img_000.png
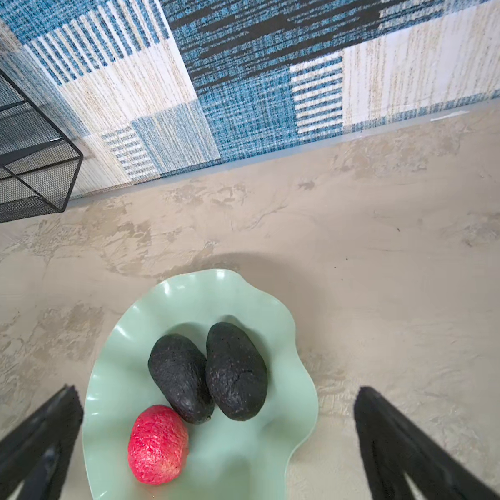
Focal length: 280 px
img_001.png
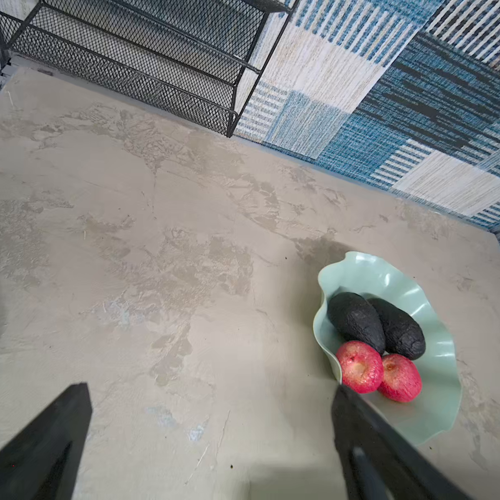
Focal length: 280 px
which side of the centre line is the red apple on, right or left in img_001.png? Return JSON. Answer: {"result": "right"}
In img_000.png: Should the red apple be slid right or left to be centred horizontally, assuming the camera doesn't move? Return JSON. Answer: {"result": "right"}
